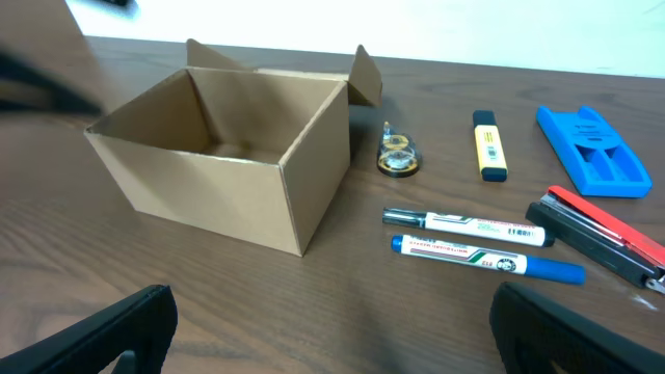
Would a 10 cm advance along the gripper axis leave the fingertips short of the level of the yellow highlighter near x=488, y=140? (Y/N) Y
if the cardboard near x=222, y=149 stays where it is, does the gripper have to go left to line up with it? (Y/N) Y
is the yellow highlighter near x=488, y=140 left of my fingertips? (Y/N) N
